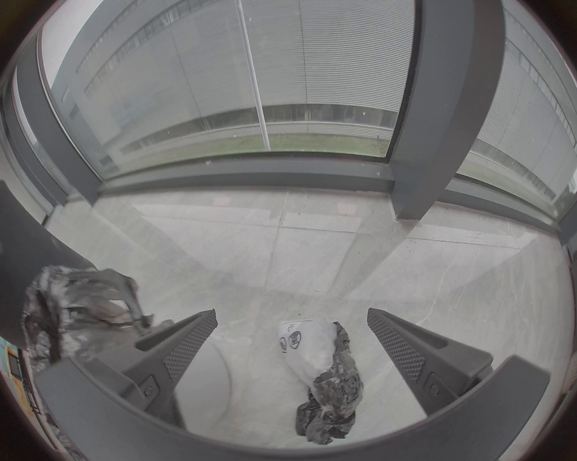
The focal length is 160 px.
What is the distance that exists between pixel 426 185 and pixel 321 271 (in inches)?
9.74

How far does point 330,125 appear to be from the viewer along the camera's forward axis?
332mm

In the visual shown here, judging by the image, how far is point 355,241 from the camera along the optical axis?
30.3cm

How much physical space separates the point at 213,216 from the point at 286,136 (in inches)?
10.71

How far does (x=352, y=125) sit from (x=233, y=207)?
34.8 centimetres

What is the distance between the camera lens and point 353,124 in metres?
0.316

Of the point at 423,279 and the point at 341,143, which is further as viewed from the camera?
the point at 341,143

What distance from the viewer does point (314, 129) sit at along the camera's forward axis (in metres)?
0.347

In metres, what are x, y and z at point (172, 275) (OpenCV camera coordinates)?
(-0.254, 0.097, 0.301)

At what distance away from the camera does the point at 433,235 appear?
287 mm

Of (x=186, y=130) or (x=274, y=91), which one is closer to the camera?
(x=274, y=91)

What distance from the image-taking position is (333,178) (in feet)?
1.170

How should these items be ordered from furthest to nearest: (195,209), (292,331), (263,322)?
1. (195,209)
2. (263,322)
3. (292,331)

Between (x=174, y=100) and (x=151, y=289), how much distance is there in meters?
0.480

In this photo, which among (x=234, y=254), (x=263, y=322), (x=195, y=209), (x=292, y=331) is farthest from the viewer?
(x=195, y=209)

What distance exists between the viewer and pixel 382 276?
26.1cm

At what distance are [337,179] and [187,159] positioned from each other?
18.80 inches

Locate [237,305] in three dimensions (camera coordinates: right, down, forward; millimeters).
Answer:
(-90, 133, 262)

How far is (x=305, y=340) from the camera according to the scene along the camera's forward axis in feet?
0.542

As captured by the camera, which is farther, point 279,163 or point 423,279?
point 279,163

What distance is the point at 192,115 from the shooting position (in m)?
0.340

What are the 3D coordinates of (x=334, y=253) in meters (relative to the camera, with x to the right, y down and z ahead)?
(0.086, 0.044, 0.295)

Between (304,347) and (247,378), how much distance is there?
134 millimetres
